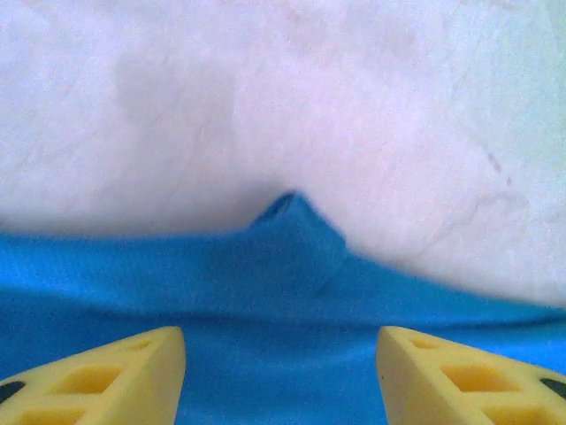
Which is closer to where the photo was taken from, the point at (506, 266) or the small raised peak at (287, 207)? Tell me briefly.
The small raised peak at (287, 207) is closer to the camera.
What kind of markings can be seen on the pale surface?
Faint greyish lines and smudges
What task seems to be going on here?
The gripper seems to be handling or about to grasp a piece of cloth.
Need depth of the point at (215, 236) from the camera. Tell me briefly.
I'd say 10.7 centimeters.
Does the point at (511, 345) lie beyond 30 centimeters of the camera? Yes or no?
No.
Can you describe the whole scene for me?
A blue cloth lies across the lower part of the view, with its edge pushed up into a small pointed fold near the middle. Behind it is a pale, whitish surface with faint marks. Two yellow gripper fingers with hollow openings reach in from the bottom corners.
